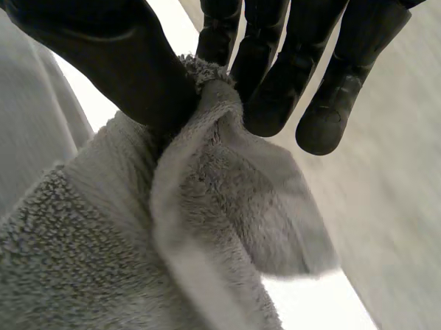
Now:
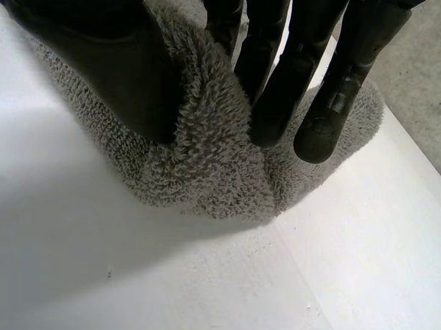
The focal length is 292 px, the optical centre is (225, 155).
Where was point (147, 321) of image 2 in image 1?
out of view
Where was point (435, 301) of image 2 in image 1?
out of view
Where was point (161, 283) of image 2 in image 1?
out of view
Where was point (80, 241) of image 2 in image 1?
out of view
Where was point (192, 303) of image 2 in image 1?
out of view
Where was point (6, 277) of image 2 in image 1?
out of view
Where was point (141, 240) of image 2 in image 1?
out of view
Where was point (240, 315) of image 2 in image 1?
out of view
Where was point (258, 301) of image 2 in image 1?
out of view
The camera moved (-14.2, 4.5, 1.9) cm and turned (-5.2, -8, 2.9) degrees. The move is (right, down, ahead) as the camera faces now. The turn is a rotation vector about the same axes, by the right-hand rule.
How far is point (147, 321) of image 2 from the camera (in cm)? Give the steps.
Match in image 1: out of view, so can't triangulate
Depth by eye ≈ 10.4 cm
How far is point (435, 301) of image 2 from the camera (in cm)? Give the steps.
Match in image 1: out of view, so can't triangulate
Depth by eye ≈ 25.3 cm
